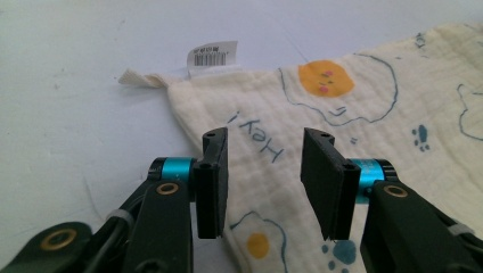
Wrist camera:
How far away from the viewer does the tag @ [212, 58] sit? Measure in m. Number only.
0.157
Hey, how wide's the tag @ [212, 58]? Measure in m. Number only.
0.032
